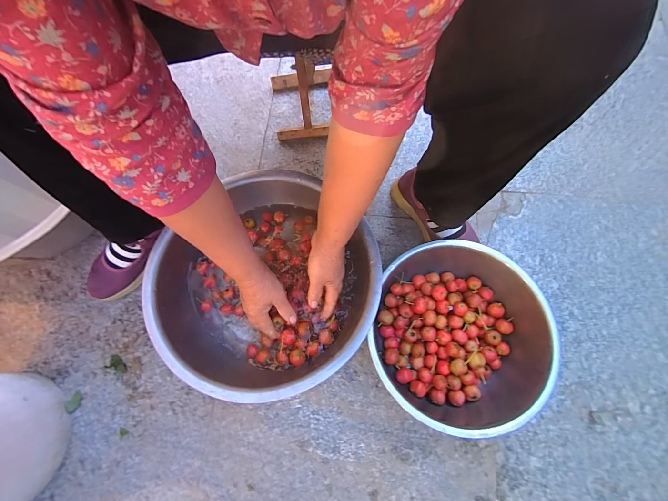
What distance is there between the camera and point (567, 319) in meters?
0.58

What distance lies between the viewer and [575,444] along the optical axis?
511 mm

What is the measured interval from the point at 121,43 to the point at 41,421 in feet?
1.89

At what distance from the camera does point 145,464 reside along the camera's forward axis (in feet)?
1.61

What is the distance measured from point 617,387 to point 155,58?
0.88m

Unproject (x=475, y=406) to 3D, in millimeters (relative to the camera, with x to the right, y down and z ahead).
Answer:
(250, 275, 500)

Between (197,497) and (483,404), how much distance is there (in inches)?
20.28

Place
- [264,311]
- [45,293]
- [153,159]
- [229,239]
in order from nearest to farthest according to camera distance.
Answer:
[153,159]
[229,239]
[264,311]
[45,293]

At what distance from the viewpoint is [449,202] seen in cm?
43.8

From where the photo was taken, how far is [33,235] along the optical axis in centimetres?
43.9

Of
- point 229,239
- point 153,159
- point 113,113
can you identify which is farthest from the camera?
point 229,239

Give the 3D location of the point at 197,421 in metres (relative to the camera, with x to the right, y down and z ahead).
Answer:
(-0.246, 0.308, 0.510)

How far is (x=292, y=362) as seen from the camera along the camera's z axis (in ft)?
1.60

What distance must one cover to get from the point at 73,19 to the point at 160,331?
1.304 feet

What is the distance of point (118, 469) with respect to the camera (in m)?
0.49

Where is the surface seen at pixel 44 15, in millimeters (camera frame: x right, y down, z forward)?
(-176, -143, 172)

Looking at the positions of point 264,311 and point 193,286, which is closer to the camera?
point 264,311

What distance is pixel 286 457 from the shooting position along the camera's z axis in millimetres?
494

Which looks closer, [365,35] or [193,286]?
[365,35]

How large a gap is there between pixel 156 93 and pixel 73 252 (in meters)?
0.57

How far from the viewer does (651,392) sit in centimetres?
55.1

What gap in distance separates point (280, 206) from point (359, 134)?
0.33 metres
